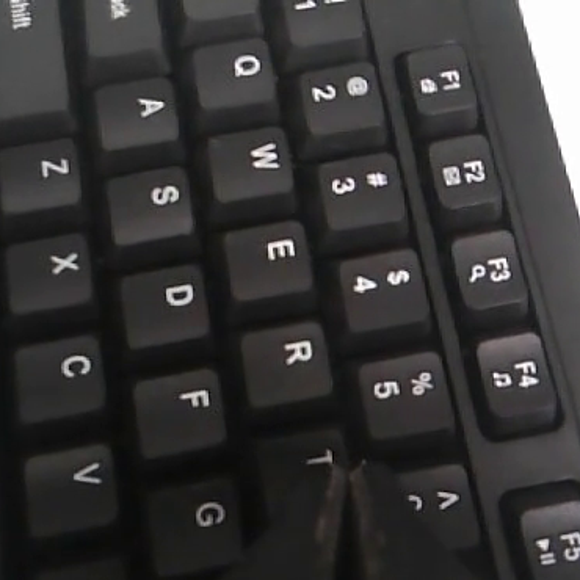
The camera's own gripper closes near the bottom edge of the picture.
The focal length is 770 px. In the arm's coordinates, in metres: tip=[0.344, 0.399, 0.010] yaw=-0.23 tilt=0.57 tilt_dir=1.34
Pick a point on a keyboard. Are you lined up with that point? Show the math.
Keyboard: at (206, 251)
Spot straight below the gripper: (345, 560)
Gap right in the picture: about -0.026 m
Gap up in the picture: about 0.054 m
Picture right, in the arm's axes = (cos(yaw), sin(yaw)) = (cos(-0.23), sin(-0.23)) = (0.974, -0.228)
Picture up, in the arm's axes = (-sin(yaw), cos(yaw)) = (0.228, 0.974)
Move = gap right * picture right + gap up * picture up = -0.026 * (0.974, -0.228) + 0.054 * (0.228, 0.974) = (-0.013, 0.059) m
Target = tip + move = (0.344, 0.399) + (-0.013, 0.059) = (0.331, 0.458) m
Distance to move = sqrt((-0.013)^2 + 0.059^2) = 0.060 m
Lined up (within 0.02 m)? 0.060 >= 0.02, so no
